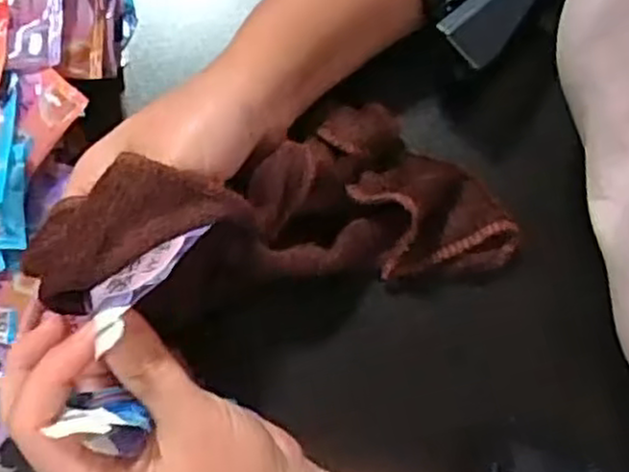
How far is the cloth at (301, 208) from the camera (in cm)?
31.0
